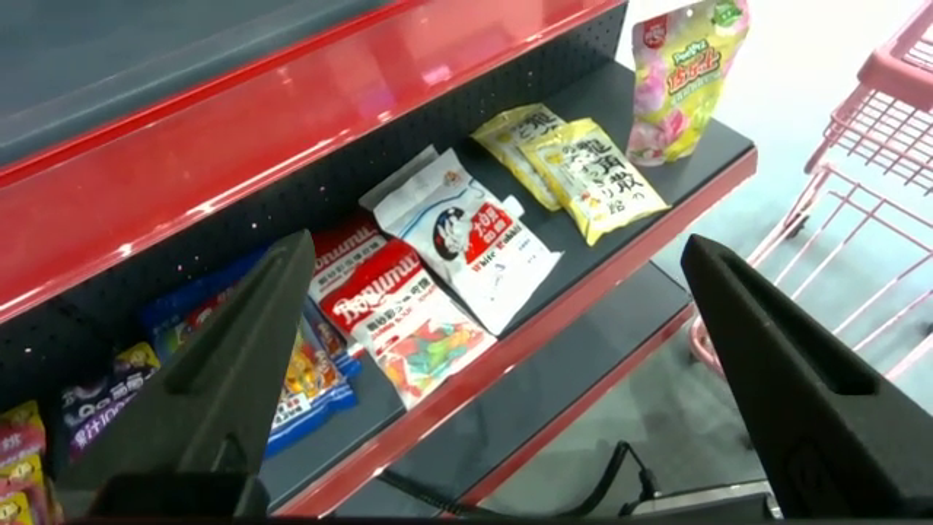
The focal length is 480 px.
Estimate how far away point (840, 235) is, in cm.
118.8
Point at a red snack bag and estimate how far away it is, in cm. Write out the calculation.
Location: (389, 306)
Endpoints: (357, 267), (451, 373)
Size in pixels = sqrt((451 - 357)**2 + (373 - 267)**2) = 142 px
Real size ~ 16.7 cm
Distance from the camera = focal length * real size / size in pixels = 480 * 16.7 / 142 = 56.5 cm
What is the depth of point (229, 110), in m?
0.17
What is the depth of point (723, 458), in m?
0.97
